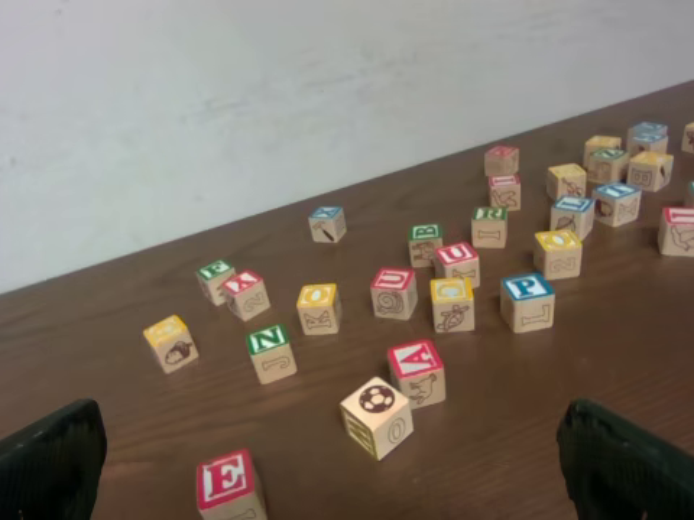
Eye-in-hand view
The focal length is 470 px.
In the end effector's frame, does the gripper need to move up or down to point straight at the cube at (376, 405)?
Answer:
down
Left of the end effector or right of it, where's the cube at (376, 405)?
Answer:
right
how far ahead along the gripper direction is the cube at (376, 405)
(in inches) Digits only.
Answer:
5.5
